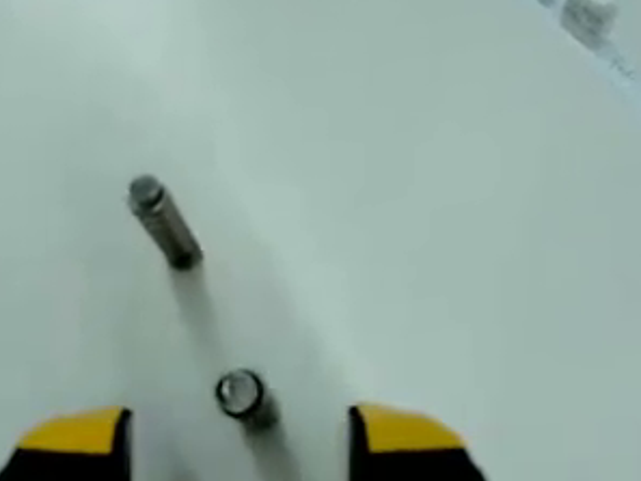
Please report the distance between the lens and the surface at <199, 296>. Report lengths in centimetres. 19.0 centimetres
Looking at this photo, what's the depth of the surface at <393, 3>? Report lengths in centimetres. 28.5 centimetres
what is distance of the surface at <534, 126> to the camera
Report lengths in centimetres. 23.4 centimetres
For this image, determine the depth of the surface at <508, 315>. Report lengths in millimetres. 186 millimetres
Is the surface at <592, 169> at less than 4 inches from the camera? no
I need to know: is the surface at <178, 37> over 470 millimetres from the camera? no
